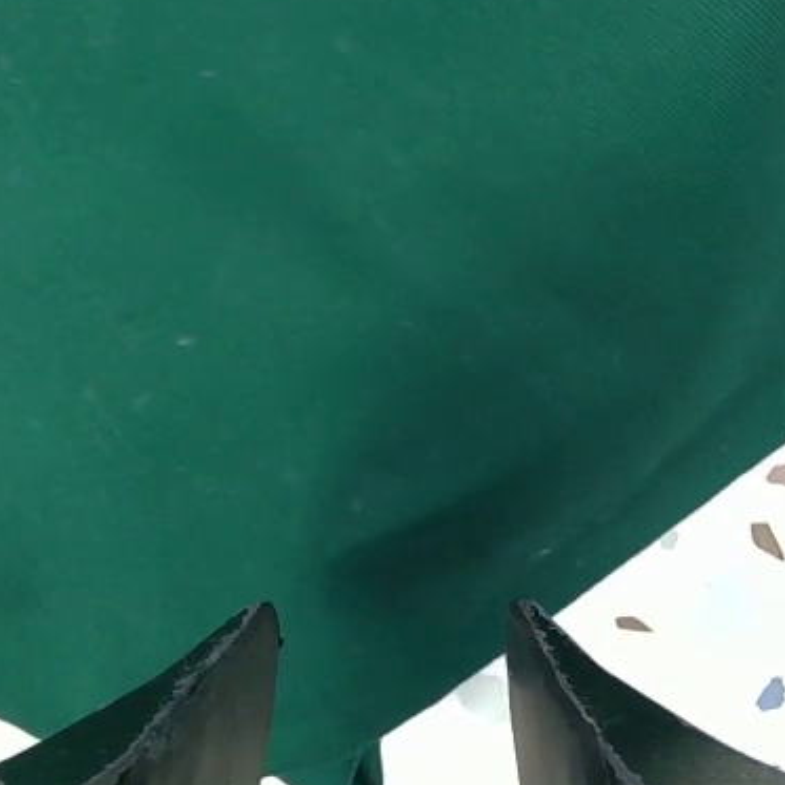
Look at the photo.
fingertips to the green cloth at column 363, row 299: 0.057 m
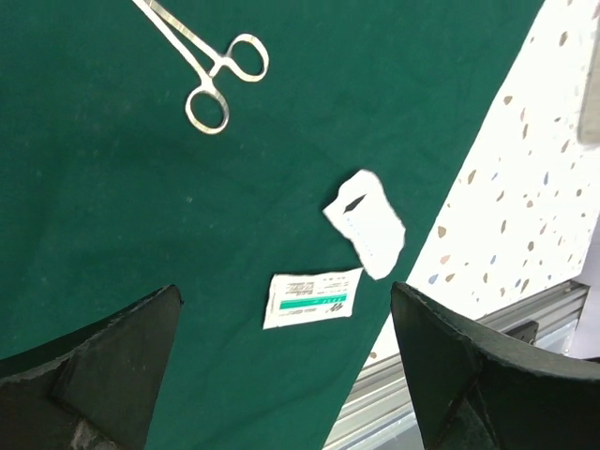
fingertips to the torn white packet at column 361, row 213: 0.166 m
